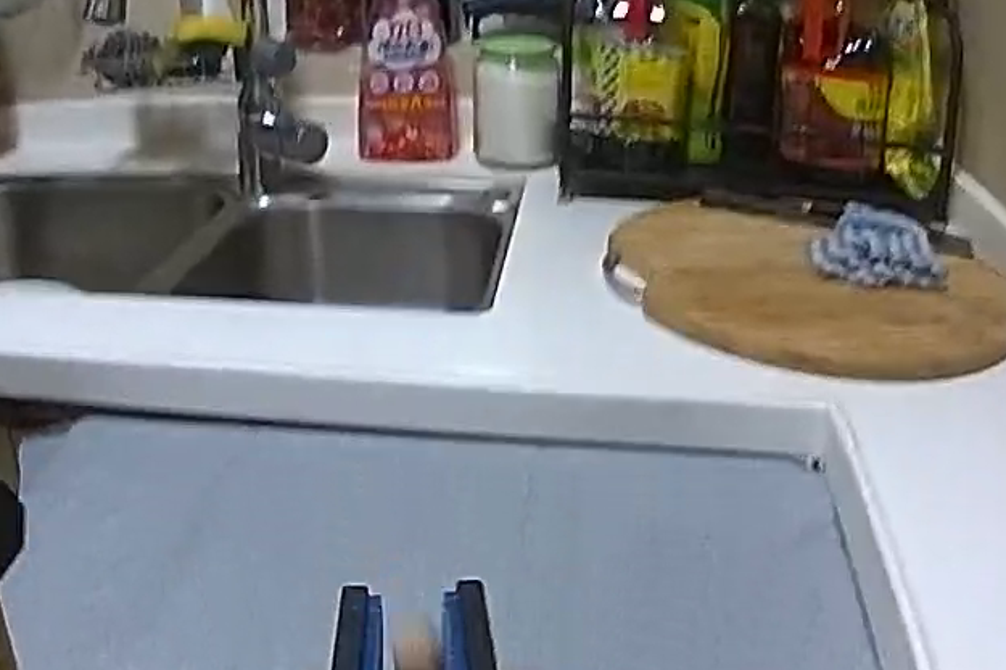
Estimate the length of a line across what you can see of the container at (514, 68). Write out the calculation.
Real span ≈ 14.9 cm
Edge pixels: (518, 34), (518, 168)
Span in the image = 168 - 34 = 134 px
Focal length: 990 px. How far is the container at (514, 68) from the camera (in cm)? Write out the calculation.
Depth = focal length × real span / span in the image = 990 × 14.9 / 134 = 110.1 cm
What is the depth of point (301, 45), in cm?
113.7
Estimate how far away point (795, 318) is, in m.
0.67
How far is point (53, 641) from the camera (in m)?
0.49
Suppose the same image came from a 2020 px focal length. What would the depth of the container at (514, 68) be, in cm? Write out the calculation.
Depth = focal length × real span / span in the image = 2020 × 14.9 / 134 = 224.6 cm
